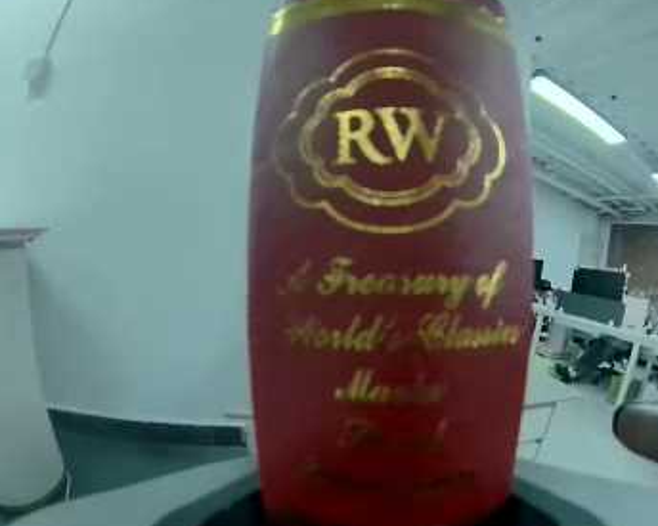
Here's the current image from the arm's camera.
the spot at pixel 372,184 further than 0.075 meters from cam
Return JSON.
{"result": false}
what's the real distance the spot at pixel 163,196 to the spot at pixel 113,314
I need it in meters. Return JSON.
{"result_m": 0.358}
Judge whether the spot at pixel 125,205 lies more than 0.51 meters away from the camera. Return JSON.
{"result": true}
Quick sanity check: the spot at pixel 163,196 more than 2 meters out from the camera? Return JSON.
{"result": false}
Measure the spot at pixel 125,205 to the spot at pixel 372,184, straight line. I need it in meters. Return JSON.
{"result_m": 0.908}
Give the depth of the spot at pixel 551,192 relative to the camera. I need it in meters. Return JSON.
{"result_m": 3.260}
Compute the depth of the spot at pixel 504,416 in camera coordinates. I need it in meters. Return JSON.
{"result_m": 0.051}
